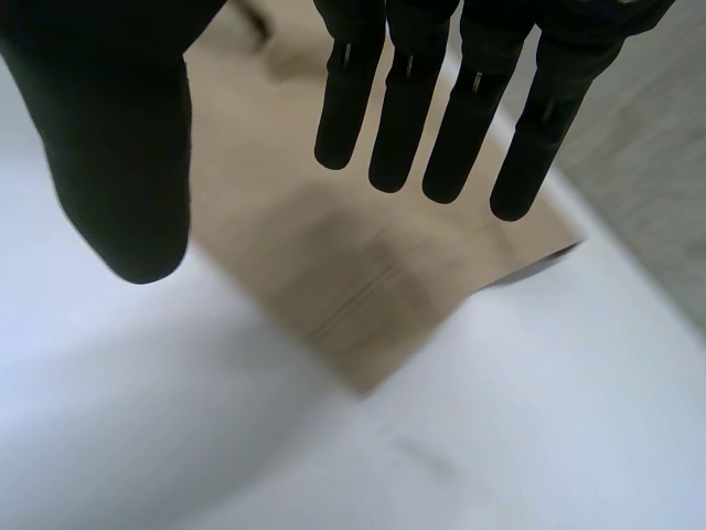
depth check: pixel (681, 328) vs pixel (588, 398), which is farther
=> pixel (681, 328)
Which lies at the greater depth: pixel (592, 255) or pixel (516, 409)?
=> pixel (592, 255)
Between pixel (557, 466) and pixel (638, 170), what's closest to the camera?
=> pixel (557, 466)
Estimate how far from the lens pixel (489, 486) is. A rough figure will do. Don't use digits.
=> two hundred forty-six millimetres
